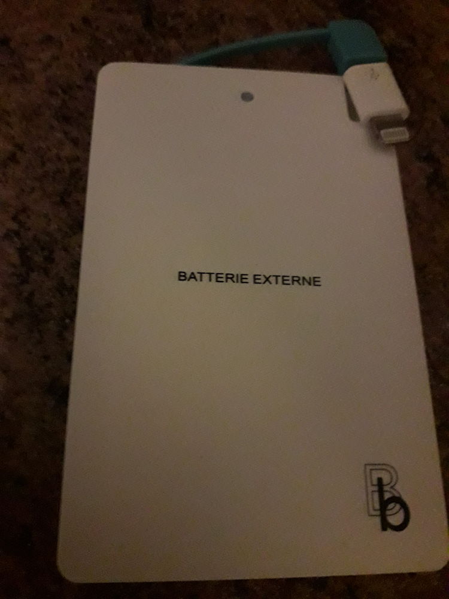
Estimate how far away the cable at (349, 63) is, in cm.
10.8
